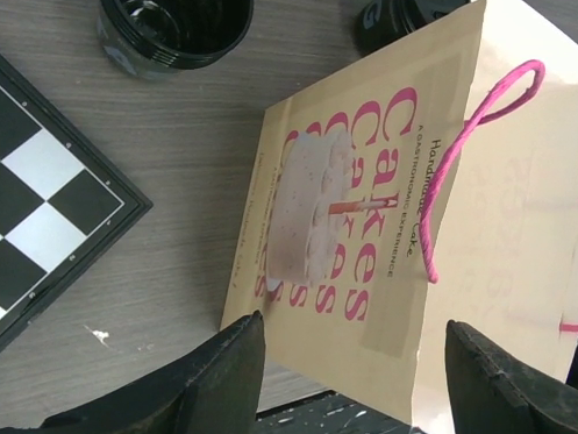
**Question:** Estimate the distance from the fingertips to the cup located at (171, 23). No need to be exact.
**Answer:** Something like 341 mm.

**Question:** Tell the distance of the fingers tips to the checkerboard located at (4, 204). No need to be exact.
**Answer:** About 304 mm.

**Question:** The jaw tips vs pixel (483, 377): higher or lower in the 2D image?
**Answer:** The jaw tips are higher in the 2D image.

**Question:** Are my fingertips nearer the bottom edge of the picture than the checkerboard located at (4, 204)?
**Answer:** Yes.

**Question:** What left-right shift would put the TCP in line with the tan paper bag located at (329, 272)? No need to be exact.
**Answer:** For the tan paper bag located at (329, 272): 17 mm to the left.

